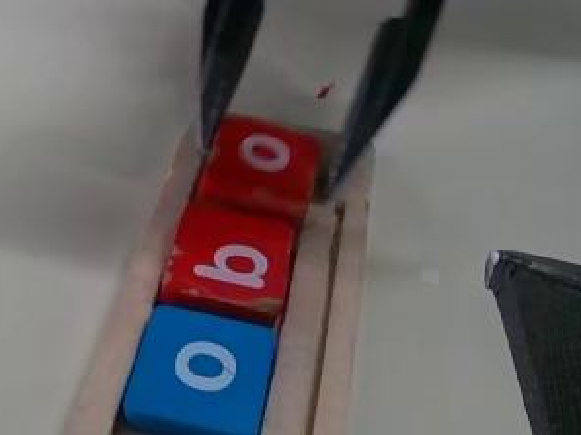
Estimate the distance between the camera and the pale wooden tray located at (322, 416). Say it as you would aloud.
=> eighteen centimetres
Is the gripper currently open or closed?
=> It is open.
How far would I have to move to get from the pale wooden tray located at (322, 416) to the spot at pixel (123, 211) in a straight line? Say it as you would aloud.
=> nine centimetres
More than 46 centimetres between the camera and the spot at pixel (129, 137)?
=> nope
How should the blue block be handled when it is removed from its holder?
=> Grip it gently by two opposite sides and lift it straight up so that it does not catch on the holder.
How far is the spot at pixel (38, 260) from where the picture was taken? Say it as you would aloud.
=> twenty centimetres
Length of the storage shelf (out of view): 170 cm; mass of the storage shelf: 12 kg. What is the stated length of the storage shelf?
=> 170 cm
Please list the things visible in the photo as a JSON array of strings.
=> ["red block with a white letter o", "red block with a white letter b", "blue block with a white letter o", "wooden tray", "dark gripper fingers", "pale surface", "small red fragment", "black object at the right edge"]
